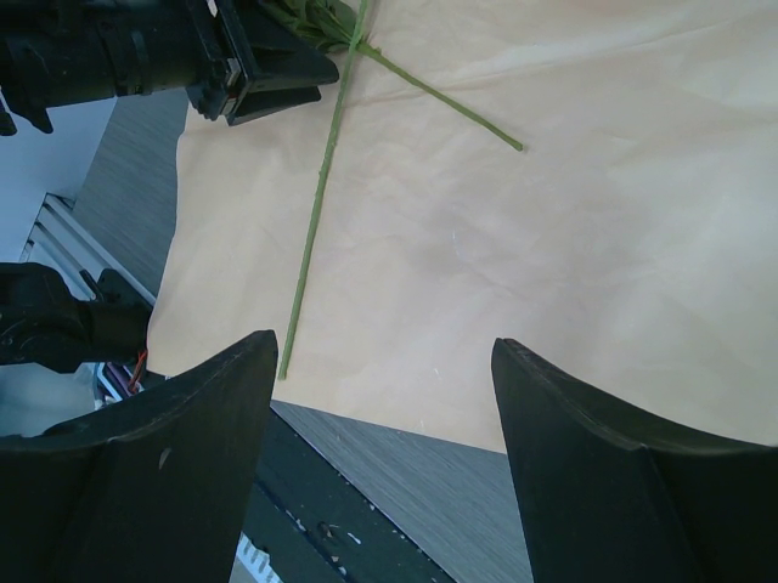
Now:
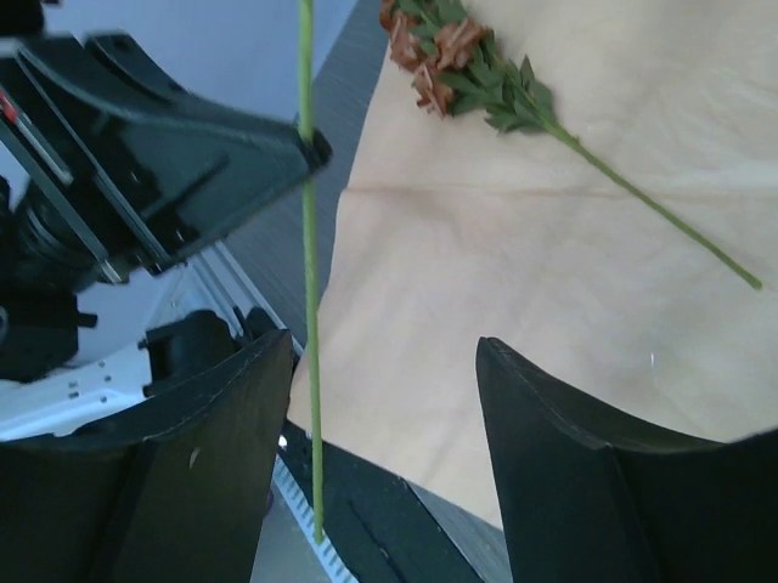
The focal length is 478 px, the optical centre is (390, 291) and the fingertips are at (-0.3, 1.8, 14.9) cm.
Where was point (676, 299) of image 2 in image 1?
[464, 176]
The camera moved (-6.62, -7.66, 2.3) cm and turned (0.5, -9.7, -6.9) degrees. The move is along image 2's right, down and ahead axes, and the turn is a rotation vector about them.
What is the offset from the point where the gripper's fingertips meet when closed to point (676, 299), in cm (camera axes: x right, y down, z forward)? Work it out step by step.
Same point in image 1: (464, 176)
Lens distortion: small
Without the rotation = (464, 176) rotated by (-0.5, 9.7, 6.9) degrees = (563, 191)
Disparity in x = 563 − 676 = -113 px
Pixels from centre = 563 − 390 = 173 px
Depth = (focal length × move right − pixels from centre × move ahead) ÷ disparity = (478 × (-6.62) − 173 × 2.3) ÷ (-113) = (-3164.36 − 397.9) ÷ (-113) = -3562.26 ÷ (-113) = 31.5 cm
Right of the camera ≈ 19.1 cm
Down from the camera ≈ 0.6 cm
Offset = (right, down, depth) − fingertips = (19.1, 0.6, 31.5) − (-0.3, 1.8, 14.9) = (19.4, -1.2, 16.6) cm
If I closed now, would that point be between the fingertips? no
